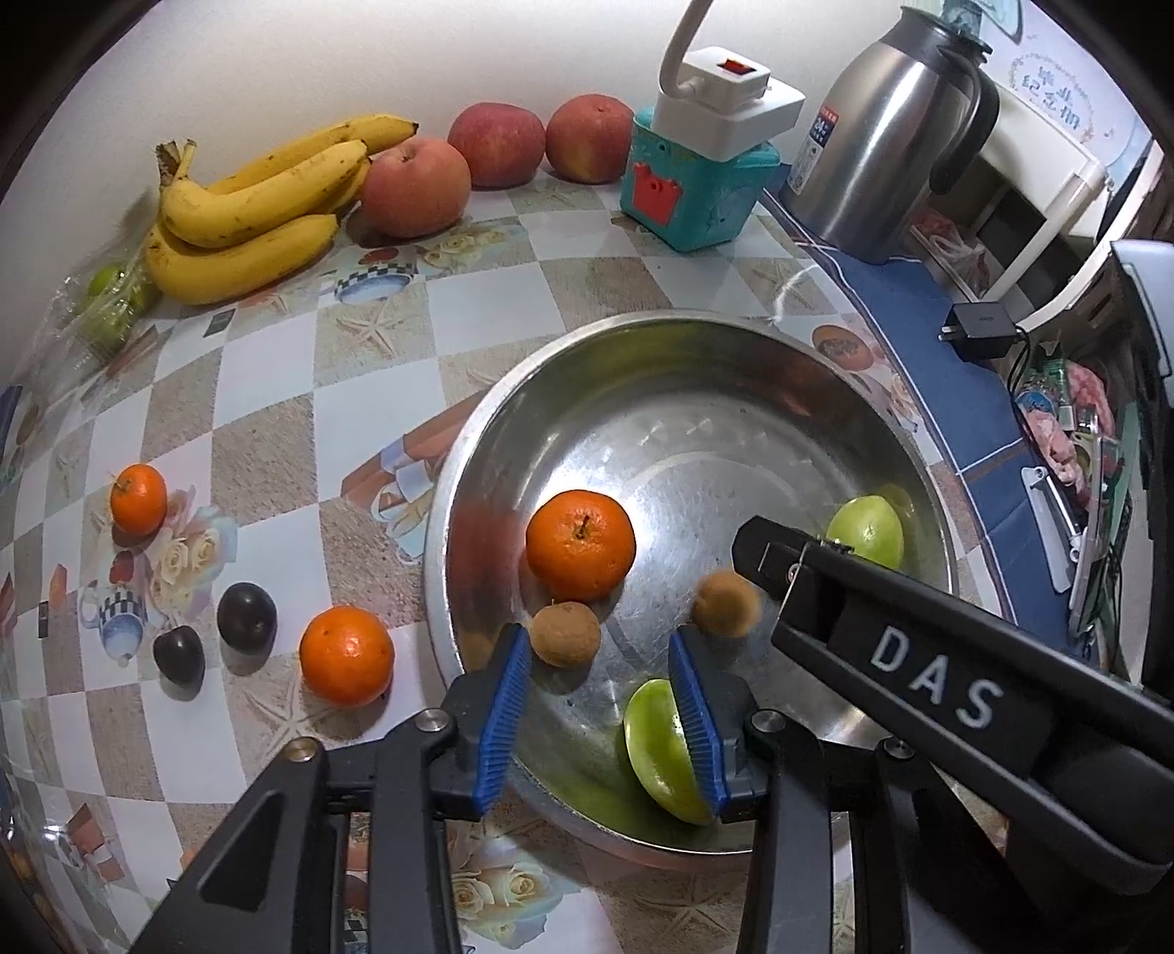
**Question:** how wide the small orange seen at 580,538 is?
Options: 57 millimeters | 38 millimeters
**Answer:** 38 millimeters

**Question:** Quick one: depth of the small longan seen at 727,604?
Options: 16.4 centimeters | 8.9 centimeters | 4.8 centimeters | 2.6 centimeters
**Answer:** 16.4 centimeters

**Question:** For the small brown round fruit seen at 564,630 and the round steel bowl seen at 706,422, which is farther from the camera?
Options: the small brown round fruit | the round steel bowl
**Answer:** the round steel bowl

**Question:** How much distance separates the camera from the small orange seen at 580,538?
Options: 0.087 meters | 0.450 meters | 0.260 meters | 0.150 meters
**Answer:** 0.150 meters

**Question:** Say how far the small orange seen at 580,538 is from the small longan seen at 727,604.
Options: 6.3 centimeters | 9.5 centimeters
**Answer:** 6.3 centimeters

